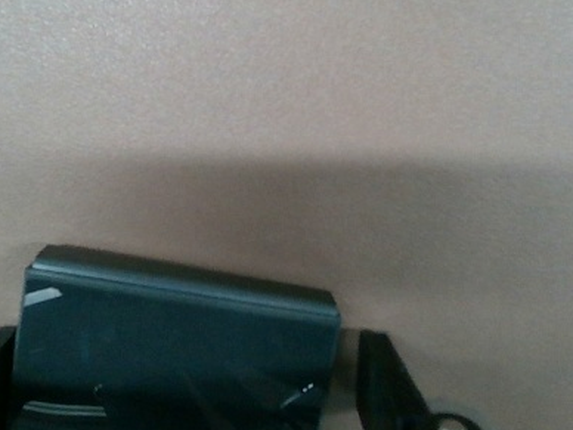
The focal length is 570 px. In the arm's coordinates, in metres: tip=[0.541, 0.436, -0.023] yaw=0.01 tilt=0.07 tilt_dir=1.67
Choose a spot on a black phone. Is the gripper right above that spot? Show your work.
Black phone: pixel (173, 371)
Spot straight below the gripper: (196, 346)
Offset right in the image: about -0.003 m
Offset up in the image: about 0.009 m (measured parallel to the ground, though from here the point appears below the landing spot)
Image right, in the arm's axes = (cos(yaw), sin(yaw)) = (cos(0.01), sin(0.01)) = (1.000, 0.010)
Image up, in the arm's axes = (-sin(yaw), cos(yaw)) = (-0.010, 1.000)
Move = offset right * image right + offset up * image up = -0.003 * (1.000, 0.010) + 0.009 * (-0.010, 1.000) = (-0.003, 0.009) m
Goal = tip + move = (0.541, 0.436) + (-0.003, 0.009) = (0.538, 0.445) m
Distance to move = sqrt((-0.003)^2 + 0.009^2) = 0.009 m
Lined up (within 0.02 m)? 0.009 < 0.02, so yes
